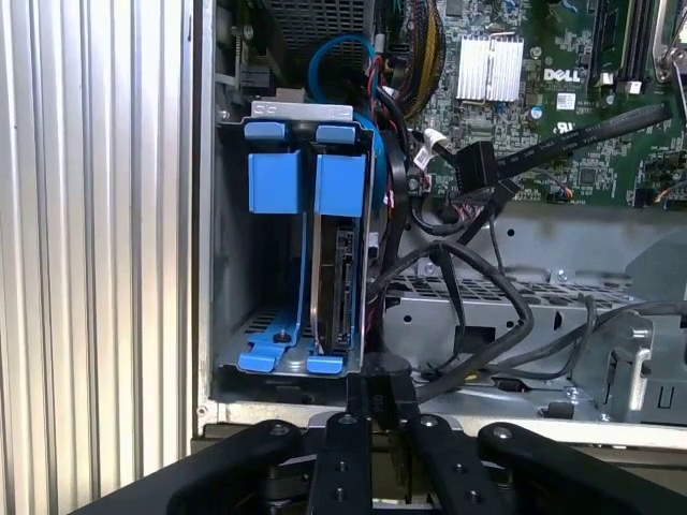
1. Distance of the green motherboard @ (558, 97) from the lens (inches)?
12.0 inches.
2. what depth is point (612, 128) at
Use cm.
Its depth is about 15.9 centimeters.
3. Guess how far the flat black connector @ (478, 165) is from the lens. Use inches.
Roughly 5.0 inches from the viewpoint.
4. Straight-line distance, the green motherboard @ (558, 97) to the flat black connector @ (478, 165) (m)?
Just about 0.233 meters.
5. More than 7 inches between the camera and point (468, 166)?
No.
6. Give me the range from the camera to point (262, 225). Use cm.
Roughly 28.4 centimeters.
